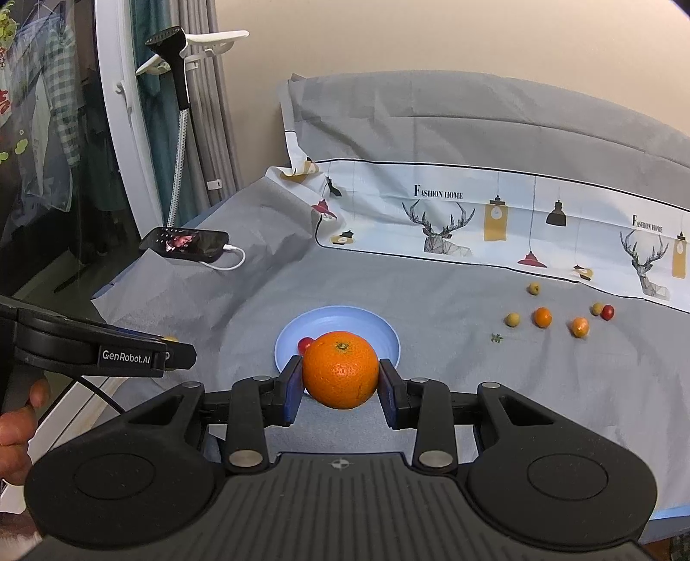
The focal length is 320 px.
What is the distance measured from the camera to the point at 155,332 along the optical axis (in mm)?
392

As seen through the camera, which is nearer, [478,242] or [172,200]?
[478,242]

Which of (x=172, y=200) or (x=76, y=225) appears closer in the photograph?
(x=172, y=200)

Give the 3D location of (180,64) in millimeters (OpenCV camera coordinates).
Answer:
(-448, -626, 654)

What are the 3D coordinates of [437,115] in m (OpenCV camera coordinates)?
(0.236, -0.431, 0.690)

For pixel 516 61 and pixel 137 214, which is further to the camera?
pixel 137 214

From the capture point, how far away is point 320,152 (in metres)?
0.818

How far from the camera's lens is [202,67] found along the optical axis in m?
0.786

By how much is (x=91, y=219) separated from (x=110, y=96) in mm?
812

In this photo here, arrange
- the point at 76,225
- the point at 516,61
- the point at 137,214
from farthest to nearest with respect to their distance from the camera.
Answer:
1. the point at 76,225
2. the point at 137,214
3. the point at 516,61

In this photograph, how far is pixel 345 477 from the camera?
53 millimetres

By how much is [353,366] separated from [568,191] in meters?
0.800

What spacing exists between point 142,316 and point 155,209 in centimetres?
92.4

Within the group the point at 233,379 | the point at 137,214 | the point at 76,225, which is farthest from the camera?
the point at 76,225

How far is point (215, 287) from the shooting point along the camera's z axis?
0.490 m

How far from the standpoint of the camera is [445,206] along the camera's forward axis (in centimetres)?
76.9

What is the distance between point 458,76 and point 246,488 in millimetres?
871

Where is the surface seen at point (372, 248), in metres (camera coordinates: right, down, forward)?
(0.076, -0.102, 0.790)

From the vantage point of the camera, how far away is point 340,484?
51mm

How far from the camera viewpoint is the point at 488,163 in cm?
69.1

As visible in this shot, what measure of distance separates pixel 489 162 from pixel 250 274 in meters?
0.611

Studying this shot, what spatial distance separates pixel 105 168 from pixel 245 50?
3.155 ft

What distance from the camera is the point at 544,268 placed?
0.664 meters
